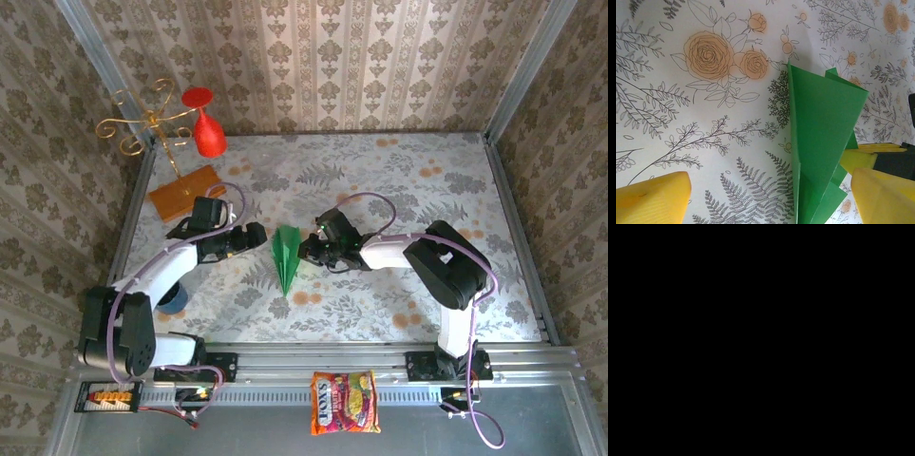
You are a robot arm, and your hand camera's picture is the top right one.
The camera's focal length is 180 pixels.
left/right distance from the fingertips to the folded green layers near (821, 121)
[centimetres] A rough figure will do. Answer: Best guess: 4 centimetres to the right.
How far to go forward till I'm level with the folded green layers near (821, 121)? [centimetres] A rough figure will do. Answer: Roughly 6 centimetres.
